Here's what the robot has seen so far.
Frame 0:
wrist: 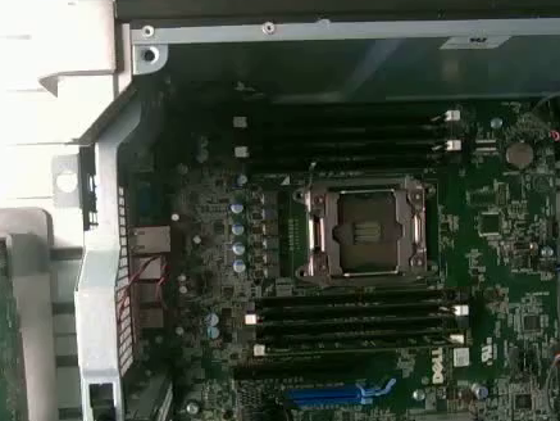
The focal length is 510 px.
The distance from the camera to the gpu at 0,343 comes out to 12 in.
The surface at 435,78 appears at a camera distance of 13 in.
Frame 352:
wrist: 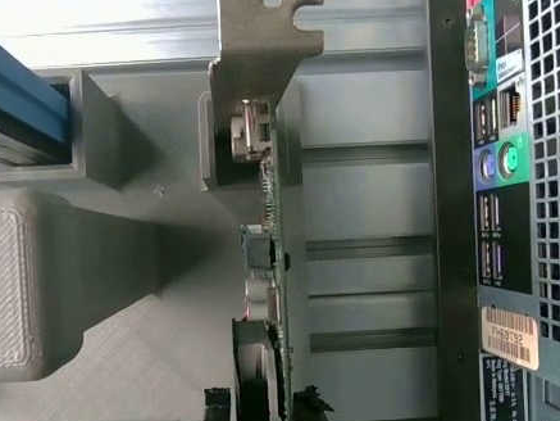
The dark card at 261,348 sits 5 in from the camera.
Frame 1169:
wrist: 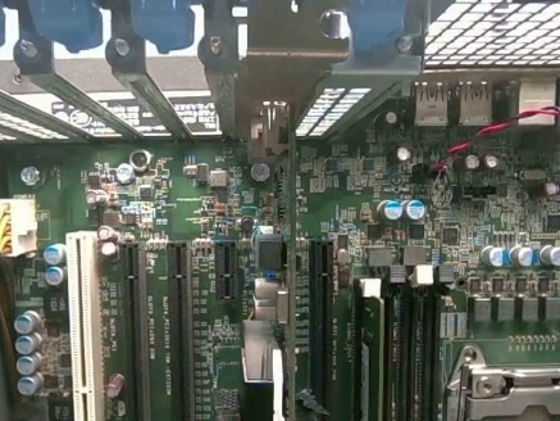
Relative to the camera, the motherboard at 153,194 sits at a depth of 9 in.
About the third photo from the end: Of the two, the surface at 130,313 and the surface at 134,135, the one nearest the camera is the surface at 134,135.
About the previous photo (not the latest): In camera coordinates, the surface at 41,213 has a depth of 3 in.
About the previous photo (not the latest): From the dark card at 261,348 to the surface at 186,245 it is 3 in.
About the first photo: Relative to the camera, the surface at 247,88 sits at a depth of 13 in.
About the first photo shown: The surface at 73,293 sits 14 in from the camera.
